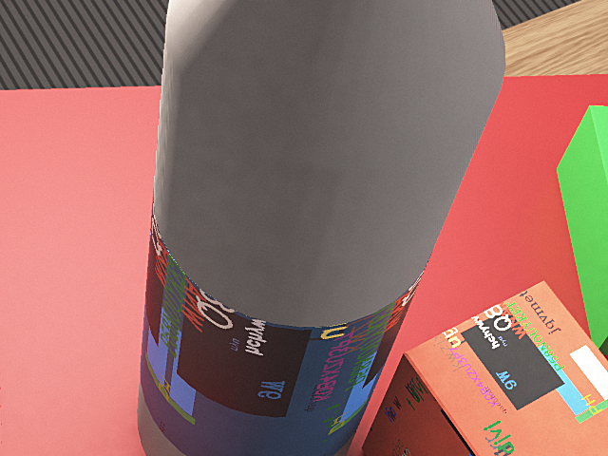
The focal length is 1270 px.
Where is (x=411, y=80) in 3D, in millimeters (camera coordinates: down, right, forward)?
(-34, 25, 294)

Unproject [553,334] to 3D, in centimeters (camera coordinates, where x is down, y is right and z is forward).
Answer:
(3.9, 9.0, 46.0)

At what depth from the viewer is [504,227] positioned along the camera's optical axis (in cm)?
58.8

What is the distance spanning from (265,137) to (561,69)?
1049 mm

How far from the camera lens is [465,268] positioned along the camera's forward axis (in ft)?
1.879

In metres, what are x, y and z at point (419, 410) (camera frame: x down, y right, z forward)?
(0.065, 0.041, 0.455)

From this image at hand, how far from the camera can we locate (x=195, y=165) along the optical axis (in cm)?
32.7

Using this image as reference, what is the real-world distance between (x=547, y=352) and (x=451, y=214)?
144 millimetres

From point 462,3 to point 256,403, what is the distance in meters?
0.165

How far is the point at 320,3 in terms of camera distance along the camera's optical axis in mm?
283

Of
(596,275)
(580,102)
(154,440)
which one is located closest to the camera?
(154,440)

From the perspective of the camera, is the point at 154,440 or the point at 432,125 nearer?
the point at 432,125

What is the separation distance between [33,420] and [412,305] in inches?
6.68

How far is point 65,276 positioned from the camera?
0.541 metres

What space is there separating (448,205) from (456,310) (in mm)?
215

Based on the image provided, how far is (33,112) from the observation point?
58.6 cm

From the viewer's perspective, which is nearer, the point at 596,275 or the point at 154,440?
the point at 154,440

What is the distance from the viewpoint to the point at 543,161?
0.613m

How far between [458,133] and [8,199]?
30.0cm

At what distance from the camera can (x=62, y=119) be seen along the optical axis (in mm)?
587

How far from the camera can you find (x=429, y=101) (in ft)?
0.983

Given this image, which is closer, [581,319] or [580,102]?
[581,319]

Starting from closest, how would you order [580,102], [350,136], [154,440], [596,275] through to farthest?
1. [350,136]
2. [154,440]
3. [596,275]
4. [580,102]
